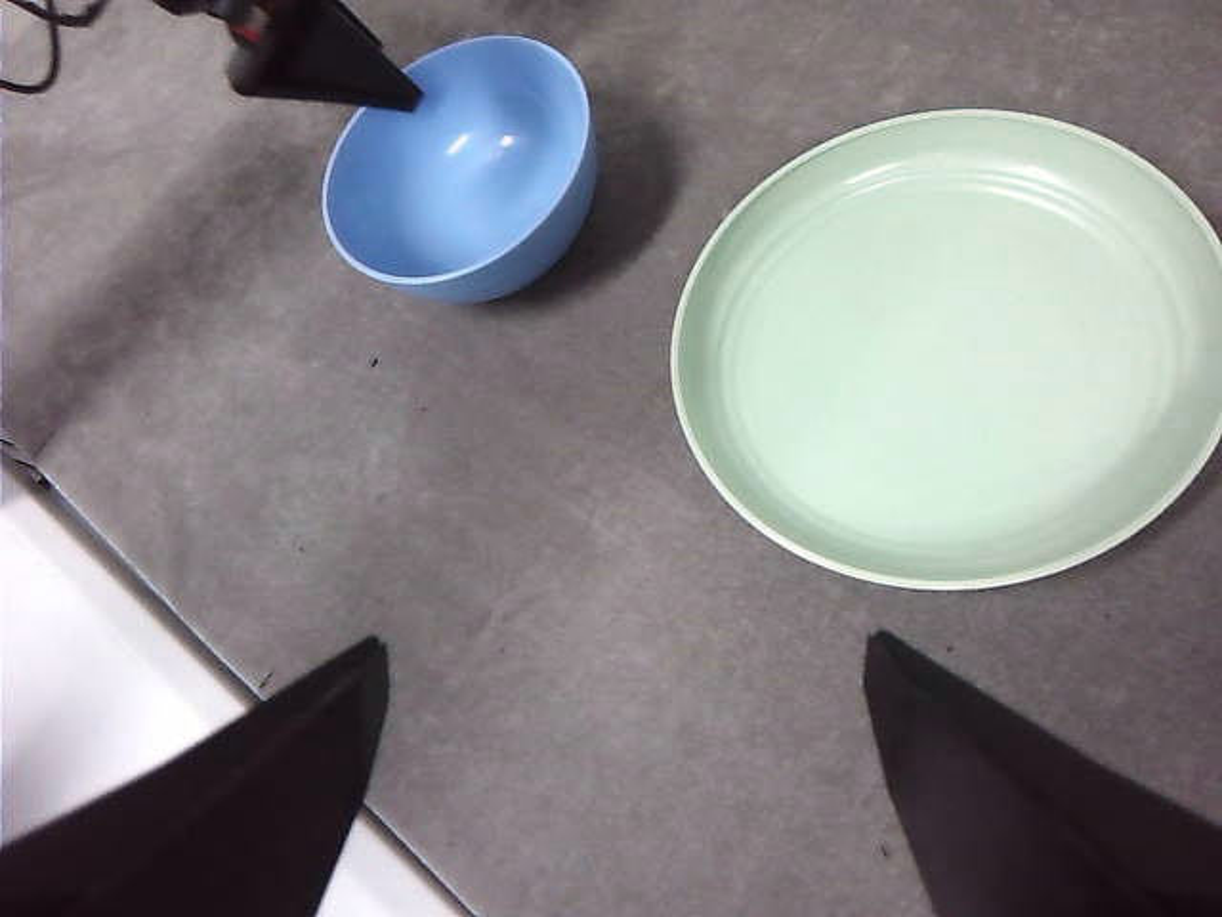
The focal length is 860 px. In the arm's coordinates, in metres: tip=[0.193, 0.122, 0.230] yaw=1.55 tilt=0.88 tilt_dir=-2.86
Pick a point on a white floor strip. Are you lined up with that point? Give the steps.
White floor strip: at (117, 726)
Spot straight below the gripper: (829, 794)
Offset right in the picture ≈ -0.315 m
Offset up in the picture ≈ 0.033 m
Picture right, in the arm's axes = (cos(yaw), sin(yaw)) = (cos(1.55), sin(1.55)) = (0.021, 1.000)
Picture up, in the arm's axes = (-sin(yaw), cos(yaw)) = (-1.000, 0.021)
Move = offset right · picture right + offset up · picture up = -0.315 · (0.021, 1.000) + 0.033 · (-1.000, 0.021) = (-0.040, -0.314) m
Target = tip + move = (0.193, 0.122) + (-0.040, -0.314) = (0.153, -0.192) m
Length of the move = √((-0.040)² + (-0.314)²) = 0.317 m
Lined up (within 0.02 m)? 0.317 ≥ 0.02, so no
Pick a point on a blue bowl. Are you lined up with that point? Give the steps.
Blue bowl: at (459, 161)
Spot straight below the gripper: (829, 794)
Offset right in the picture ≈ -0.155 m
Offset up in the picture ≈ 0.307 m
Picture right, in the arm's axes = (cos(yaw), sin(yaw)) = (cos(1.55), sin(1.55)) = (0.021, 1.000)
Picture up, in the arm's axes = (-sin(yaw), cos(yaw)) = (-1.000, 0.021)
Move = offset right · picture right + offset up · picture up = -0.155 · (0.021, 1.000) + 0.307 · (-1.000, 0.021) = (-0.310, -0.149) m
Target = tip + move = (0.193, 0.122) + (-0.310, -0.149) = (-0.117, -0.027) m
Length of the move = √((-0.310)² + (-0.149)²) = 0.344 m
Lined up (within 0.02 m)? 0.344 ≥ 0.02, so no
